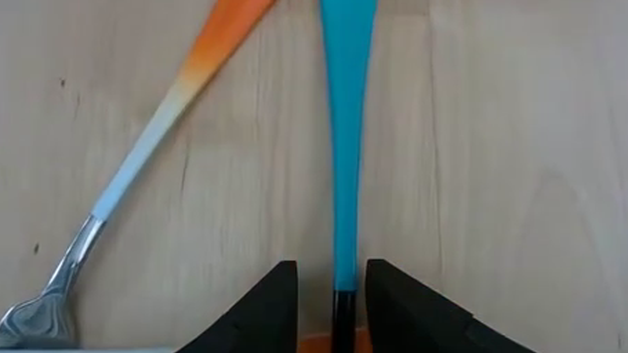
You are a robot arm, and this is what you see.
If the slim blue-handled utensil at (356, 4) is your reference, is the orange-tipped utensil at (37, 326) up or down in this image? Down.
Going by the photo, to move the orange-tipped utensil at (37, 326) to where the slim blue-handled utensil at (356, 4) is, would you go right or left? Right.
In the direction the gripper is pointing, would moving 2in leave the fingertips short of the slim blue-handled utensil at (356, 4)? No.
